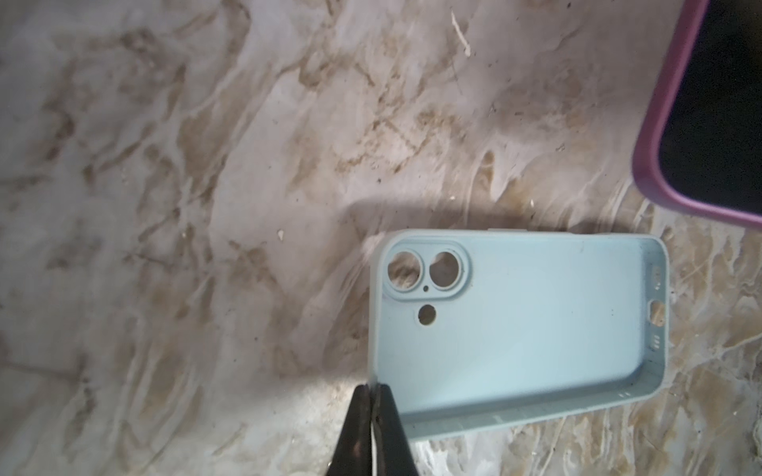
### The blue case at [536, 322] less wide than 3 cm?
no

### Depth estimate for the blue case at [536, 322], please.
approx. 4.8 in

